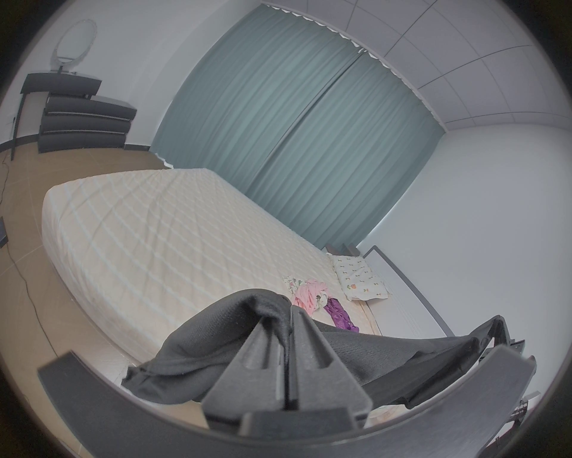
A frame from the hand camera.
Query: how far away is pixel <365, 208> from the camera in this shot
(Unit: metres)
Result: That's 1.881m.
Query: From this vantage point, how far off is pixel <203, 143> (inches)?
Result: I'd say 67.7in.
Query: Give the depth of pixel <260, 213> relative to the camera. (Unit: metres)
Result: Maybe 1.450m.
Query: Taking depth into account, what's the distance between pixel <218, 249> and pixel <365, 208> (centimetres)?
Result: They're about 184.9cm apart.
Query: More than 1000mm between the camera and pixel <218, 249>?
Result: no
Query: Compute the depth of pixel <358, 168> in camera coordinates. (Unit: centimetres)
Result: Somewhere near 171.5cm.
